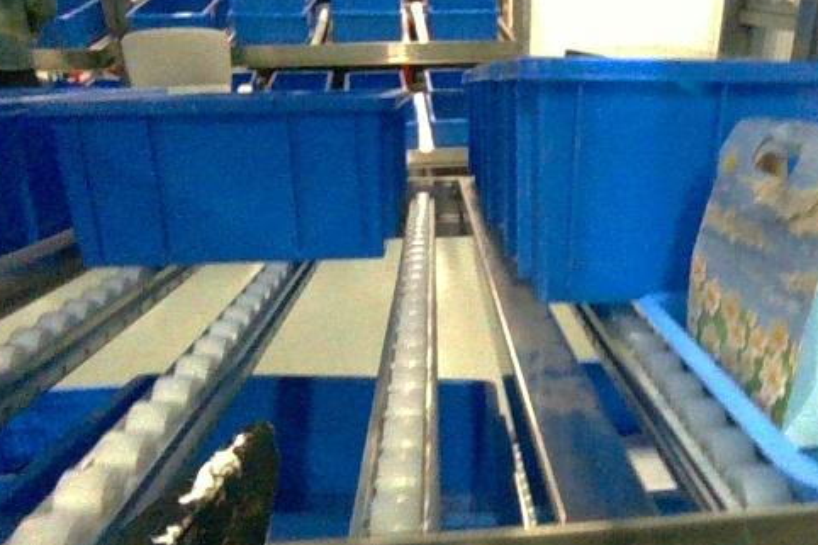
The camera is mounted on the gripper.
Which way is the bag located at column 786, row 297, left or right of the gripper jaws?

right

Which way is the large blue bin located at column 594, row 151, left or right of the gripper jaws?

right

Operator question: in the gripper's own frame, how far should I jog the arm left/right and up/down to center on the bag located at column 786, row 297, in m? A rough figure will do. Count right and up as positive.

(0.13, -0.10)

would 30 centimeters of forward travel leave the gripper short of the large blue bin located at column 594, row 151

yes

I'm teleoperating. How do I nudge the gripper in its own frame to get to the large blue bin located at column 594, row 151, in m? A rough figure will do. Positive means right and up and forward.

(0.05, -0.09, 0.37)

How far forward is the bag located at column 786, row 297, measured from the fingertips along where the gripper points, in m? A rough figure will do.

0.20

